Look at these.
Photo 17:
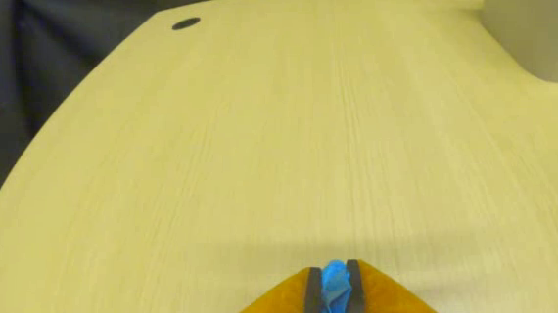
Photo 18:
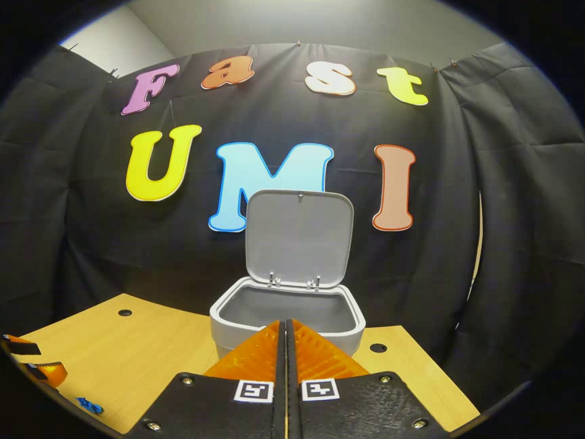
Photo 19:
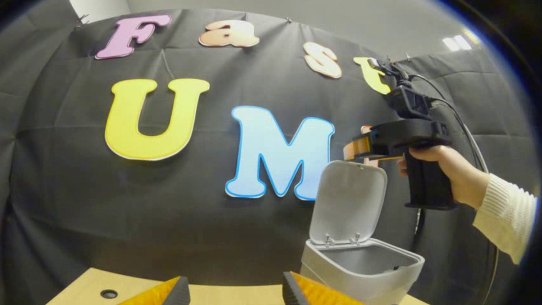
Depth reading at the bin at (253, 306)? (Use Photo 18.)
38.8cm
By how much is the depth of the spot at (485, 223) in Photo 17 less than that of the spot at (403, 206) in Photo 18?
42.7cm
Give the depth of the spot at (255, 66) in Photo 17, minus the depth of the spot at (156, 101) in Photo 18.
-26.1cm
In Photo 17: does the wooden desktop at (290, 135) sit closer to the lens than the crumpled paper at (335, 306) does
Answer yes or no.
no
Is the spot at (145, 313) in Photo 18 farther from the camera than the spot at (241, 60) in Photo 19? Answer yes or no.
no
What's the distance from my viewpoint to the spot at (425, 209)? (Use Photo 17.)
18.4cm
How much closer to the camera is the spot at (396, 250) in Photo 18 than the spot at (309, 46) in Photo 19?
32.4cm
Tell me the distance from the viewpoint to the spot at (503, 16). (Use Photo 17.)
27.5cm
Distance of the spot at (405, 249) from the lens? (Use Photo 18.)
60.8cm
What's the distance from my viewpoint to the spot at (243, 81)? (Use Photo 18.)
61.8cm
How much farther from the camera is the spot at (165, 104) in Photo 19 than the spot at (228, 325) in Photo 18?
40.8cm
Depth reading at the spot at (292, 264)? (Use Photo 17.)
17.9cm
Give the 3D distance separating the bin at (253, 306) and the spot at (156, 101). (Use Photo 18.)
91.4cm
